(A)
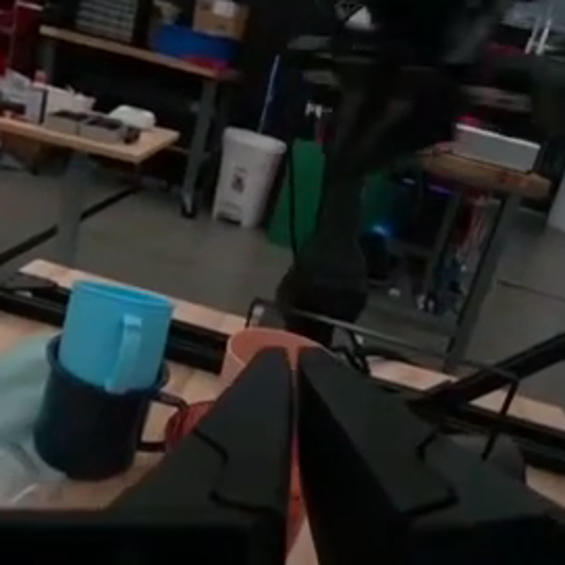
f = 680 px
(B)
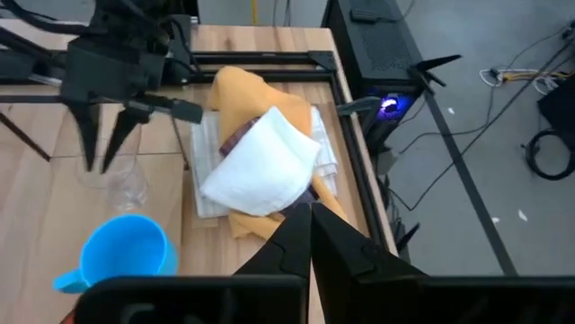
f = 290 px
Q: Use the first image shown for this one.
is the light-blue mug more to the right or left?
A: Left
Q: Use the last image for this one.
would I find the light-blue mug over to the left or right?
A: Left
